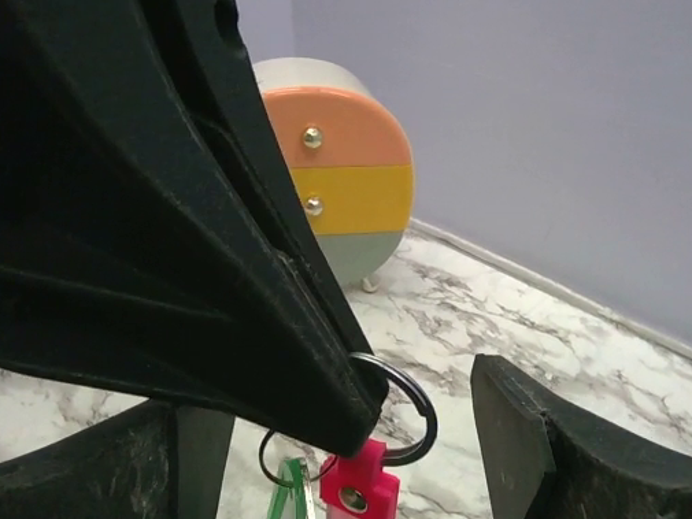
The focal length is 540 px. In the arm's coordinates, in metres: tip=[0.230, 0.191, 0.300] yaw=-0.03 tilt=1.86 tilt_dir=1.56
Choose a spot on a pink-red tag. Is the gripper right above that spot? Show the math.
Pink-red tag: pixel (359, 495)
Where the gripper would land: below the image
Gap right in the image ≈ 0.001 m
Gap up in the image ≈ -0.039 m, after correcting for the viewing angle (in raw pixels, the point is above the landing spot)
Image right, in the arm's axes = (cos(yaw), sin(yaw)) = (cos(-0.03), sin(-0.03)) = (1.000, -0.030)
Image up, in the arm's axes = (-sin(yaw), cos(yaw)) = (0.030, 1.000)
Move = gap right · image right + gap up · image up = 0.001 · (1.000, -0.030) + (-0.039) · (0.030, 1.000) = (0.000, -0.039) m
Target = tip + move = (0.230, 0.191) + (0.000, -0.039) = (0.230, 0.152) m
Distance to move = √(0.000² + (-0.039)²) = 0.039 m
Lined up (within 0.02 m)? 0.039 ≥ 0.02, so no
